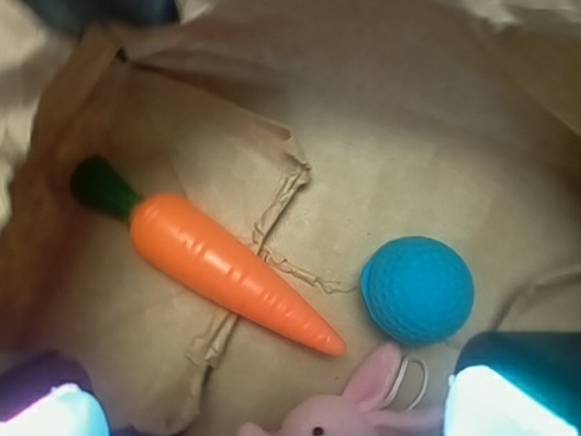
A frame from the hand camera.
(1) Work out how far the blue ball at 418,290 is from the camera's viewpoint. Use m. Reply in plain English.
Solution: The z-distance from the camera to the blue ball at 418,290 is 0.168 meters.
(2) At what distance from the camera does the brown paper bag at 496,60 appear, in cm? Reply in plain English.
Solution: The camera sees the brown paper bag at 496,60 at a depth of 15.5 centimeters.
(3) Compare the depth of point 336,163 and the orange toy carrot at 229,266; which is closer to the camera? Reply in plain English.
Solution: Between point 336,163 and the orange toy carrot at 229,266, the one more in the foreground is the orange toy carrot at 229,266.
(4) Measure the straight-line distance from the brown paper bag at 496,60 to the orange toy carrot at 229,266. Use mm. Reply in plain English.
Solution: The distance separating the brown paper bag at 496,60 and the orange toy carrot at 229,266 is roughly 116 millimeters.
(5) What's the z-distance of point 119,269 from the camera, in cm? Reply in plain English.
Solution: Seen from the camera, point 119,269 lies at a depth of 19.3 centimeters.
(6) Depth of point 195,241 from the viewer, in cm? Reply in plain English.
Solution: The distance between the lens and point 195,241 is 17.1 centimeters.
